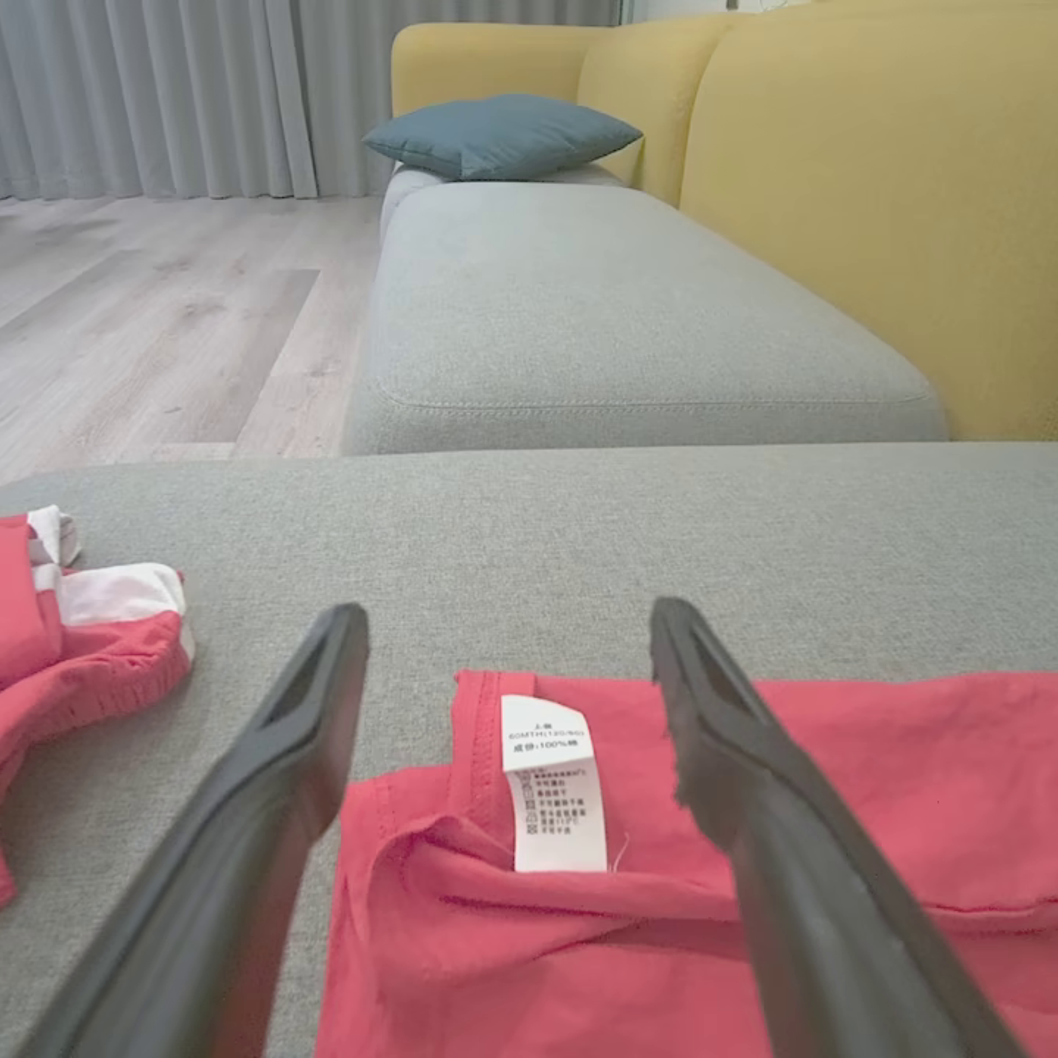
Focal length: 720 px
Q1. How wide is the white care label at <547, 751>, for grasping purposes (cm)? Just the number.
A1. 2.5

Q2. How much does the white care label at <547, 751> measure along its longest side (cm)? Just the number.
A2. 4.8

Q3. Distance, the blue pillow at <509, 137> to the white care label at <547, 751> (cm)? Just the number.
A3. 163.4

